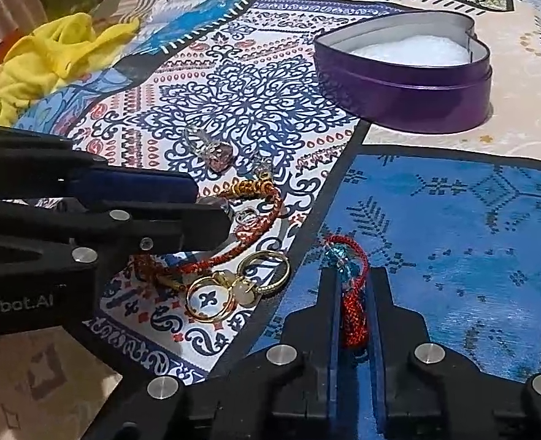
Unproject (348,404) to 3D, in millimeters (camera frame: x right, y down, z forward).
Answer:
(20, 52, 97)

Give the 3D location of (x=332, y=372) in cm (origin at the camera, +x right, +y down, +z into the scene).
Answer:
(1.2, 3.4, 7.8)

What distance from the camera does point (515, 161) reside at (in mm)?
136

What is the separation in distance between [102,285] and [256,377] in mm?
49

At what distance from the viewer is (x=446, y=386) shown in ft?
0.22

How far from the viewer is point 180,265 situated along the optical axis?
0.15 meters

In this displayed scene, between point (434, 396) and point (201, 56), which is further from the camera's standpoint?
point (201, 56)

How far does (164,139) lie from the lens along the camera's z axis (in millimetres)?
207

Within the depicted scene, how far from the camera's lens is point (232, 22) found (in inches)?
12.22

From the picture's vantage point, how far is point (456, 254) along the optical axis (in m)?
0.12

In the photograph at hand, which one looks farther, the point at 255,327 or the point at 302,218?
the point at 302,218

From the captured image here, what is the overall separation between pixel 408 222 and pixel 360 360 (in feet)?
0.19

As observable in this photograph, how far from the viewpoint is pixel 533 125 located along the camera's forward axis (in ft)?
0.49

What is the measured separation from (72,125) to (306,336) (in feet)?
0.68

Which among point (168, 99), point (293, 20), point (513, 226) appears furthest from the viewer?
point (293, 20)

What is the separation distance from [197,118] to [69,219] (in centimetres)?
14.1

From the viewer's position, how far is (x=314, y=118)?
0.663 ft

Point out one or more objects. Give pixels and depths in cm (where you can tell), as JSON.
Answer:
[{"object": "red cord bracelet", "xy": [354, 310]}, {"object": "gold rings", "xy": [236, 285]}, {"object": "tin", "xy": [405, 76], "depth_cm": 15.3}]
